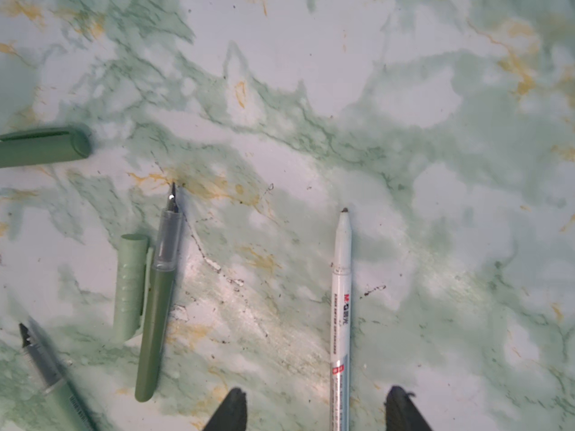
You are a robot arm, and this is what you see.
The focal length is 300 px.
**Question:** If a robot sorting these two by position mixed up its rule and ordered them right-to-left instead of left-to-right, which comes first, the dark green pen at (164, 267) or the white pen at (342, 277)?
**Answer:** The white pen.

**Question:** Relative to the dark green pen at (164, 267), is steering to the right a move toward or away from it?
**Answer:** Away from.

